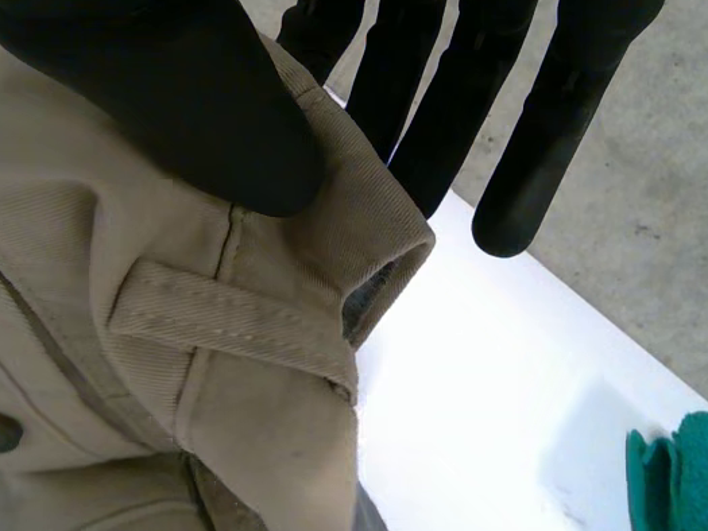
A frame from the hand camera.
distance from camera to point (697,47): 539 millimetres
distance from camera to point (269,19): 699 millimetres
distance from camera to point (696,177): 578 millimetres
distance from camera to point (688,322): 630 millimetres
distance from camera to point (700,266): 606 millimetres
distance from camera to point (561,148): 119 millimetres
